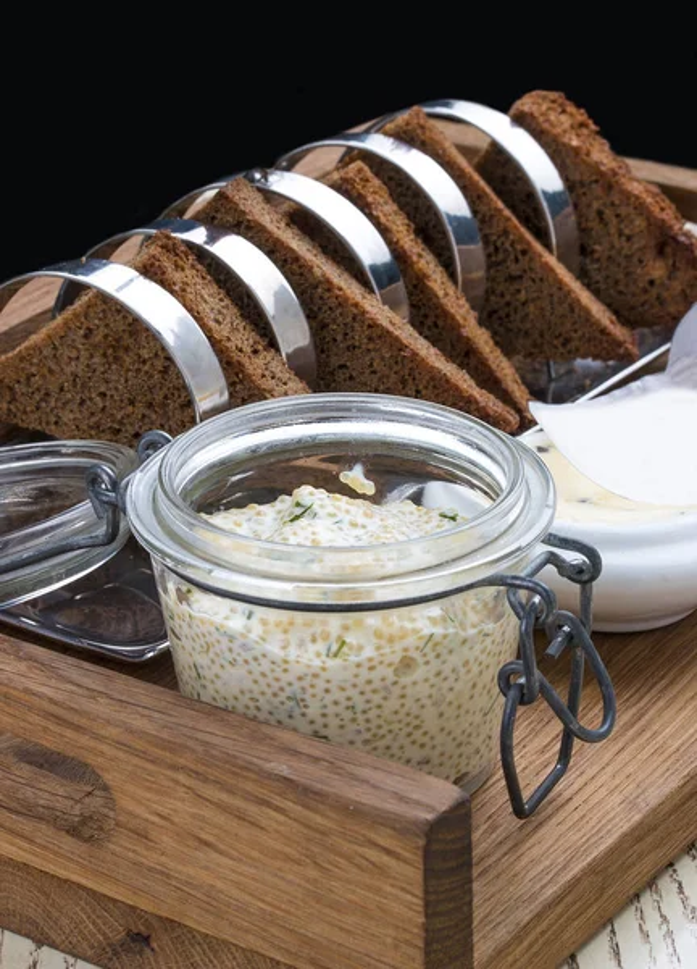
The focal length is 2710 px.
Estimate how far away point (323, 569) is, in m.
0.58
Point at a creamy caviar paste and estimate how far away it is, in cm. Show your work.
Pixel: (352, 654)
Endpoints: (175, 580), (500, 700)
Size in the image = √((500 - 175)² + (700 - 580)²) = 346 px
Physical size ≈ 7.6 cm
Depth = focal length × physical size / size in the image = 2710 × 7.6 / 346 = 59.5 cm
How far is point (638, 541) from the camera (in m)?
0.67
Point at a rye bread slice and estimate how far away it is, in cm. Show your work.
Pixel: (352, 318)
Endpoints: (217, 196), (513, 428)
Size in the image = √((513 - 217)² + (428 - 196)²) = 376 px
Physical size ≈ 10.8 cm
Depth = focal length × physical size / size in the image = 2710 × 10.8 / 376 = 77.8 cm
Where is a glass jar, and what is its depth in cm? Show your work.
Pixel: (347, 601)
Endpoints: (141, 469), (512, 656)
Size in the image = √((512 - 141)² + (656 - 469)²) = 415 px
Physical size ≈ 9.1 cm
Depth = focal length × physical size / size in the image = 2710 × 9.1 / 415 = 59.4 cm
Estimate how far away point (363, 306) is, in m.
0.77
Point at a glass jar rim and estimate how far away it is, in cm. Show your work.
Pixel: (347, 417)
Endpoints: (128, 504), (550, 482)
Size in the image = √((550 - 128)² + (504 - 482)²) = 423 px
Physical size ≈ 9.6 cm
Depth = focal length × physical size / size in the image = 2710 × 9.6 / 423 = 61.5 cm
